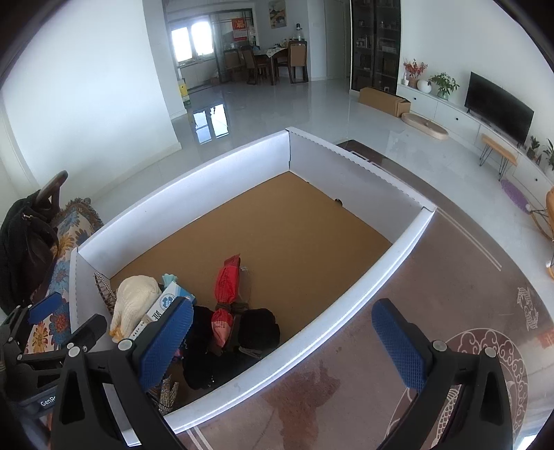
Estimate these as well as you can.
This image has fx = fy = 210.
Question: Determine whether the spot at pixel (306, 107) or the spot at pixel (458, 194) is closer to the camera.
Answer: the spot at pixel (458, 194)

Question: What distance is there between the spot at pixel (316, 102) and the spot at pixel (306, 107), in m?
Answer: around 0.23 m

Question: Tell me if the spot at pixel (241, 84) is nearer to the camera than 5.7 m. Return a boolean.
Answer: true

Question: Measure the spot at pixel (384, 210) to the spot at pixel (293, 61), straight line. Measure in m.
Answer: around 4.00 m

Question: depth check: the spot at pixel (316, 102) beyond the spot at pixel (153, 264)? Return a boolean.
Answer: true

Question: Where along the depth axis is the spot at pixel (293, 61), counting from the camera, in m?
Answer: around 2.82 m

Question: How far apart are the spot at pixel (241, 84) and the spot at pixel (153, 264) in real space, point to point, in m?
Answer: around 4.46 m

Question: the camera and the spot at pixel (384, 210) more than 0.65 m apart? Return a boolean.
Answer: false

